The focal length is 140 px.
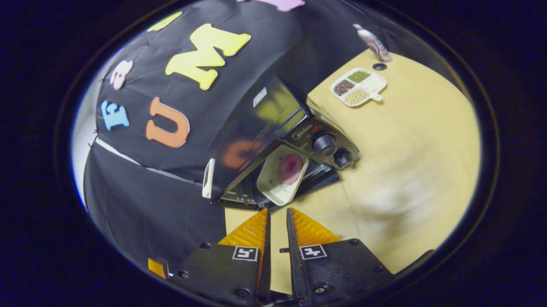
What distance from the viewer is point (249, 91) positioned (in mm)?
516

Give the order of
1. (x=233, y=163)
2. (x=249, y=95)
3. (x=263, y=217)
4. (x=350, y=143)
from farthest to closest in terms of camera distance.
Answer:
1. (x=249, y=95)
2. (x=233, y=163)
3. (x=350, y=143)
4. (x=263, y=217)

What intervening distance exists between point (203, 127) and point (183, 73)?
12.69 inches

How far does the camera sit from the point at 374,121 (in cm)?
25.1

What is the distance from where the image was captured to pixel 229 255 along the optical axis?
2.38 inches

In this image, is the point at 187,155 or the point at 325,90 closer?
the point at 325,90

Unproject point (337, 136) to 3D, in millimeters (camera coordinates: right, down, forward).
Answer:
(91, -33, 180)

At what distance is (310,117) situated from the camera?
14.9 centimetres

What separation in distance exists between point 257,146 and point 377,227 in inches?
11.26

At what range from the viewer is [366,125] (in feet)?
0.878

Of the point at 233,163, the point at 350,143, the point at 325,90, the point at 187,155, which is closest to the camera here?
the point at 350,143

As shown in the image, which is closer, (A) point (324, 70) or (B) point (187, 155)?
(A) point (324, 70)

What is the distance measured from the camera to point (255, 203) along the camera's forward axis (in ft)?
1.240

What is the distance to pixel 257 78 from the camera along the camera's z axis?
1.604 ft

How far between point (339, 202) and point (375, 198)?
8.4 cm

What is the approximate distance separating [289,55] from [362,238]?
69.2cm

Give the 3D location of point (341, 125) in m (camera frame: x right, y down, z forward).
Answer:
(0.180, -0.093, 0.330)

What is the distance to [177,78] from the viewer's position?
36.6cm

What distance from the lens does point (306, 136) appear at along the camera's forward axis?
17.2cm

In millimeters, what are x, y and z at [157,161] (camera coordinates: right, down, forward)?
(-728, 38, 613)

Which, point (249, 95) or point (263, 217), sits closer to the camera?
point (263, 217)

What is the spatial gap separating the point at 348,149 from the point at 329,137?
6.8cm

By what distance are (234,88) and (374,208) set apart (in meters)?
0.643
